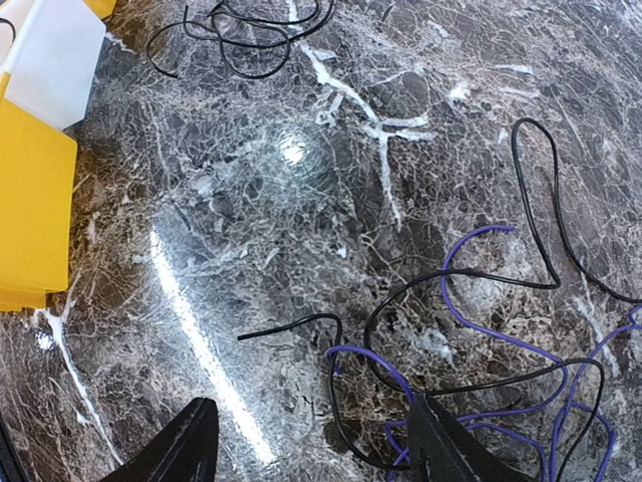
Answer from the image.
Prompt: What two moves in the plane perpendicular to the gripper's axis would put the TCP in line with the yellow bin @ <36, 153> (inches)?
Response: left: 6.4 inches; up: 2.7 inches

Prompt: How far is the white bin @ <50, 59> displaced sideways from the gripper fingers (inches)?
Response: left: 6.7 inches

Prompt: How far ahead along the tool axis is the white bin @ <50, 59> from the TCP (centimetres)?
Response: approx. 13.0 centimetres

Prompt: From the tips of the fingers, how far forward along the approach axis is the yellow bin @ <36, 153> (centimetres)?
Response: approx. 9.7 centimetres

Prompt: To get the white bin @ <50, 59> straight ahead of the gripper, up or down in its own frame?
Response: up

